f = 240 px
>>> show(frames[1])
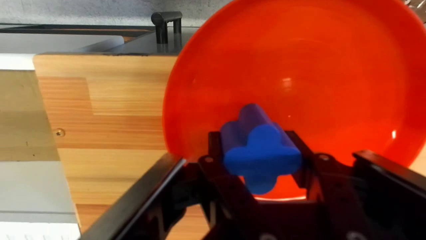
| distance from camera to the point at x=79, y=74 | 0.17 m |
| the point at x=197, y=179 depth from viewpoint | 0.12 m |
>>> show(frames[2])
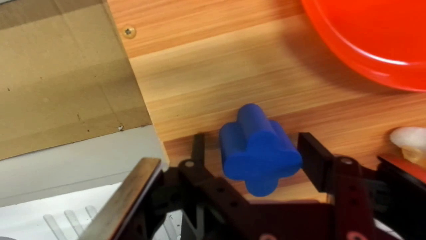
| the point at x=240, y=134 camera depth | 0.14 m |
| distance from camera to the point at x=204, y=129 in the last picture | 0.16 m |
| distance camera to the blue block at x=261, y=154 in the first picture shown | 0.13 m |
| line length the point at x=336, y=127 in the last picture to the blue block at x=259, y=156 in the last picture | 0.07 m |
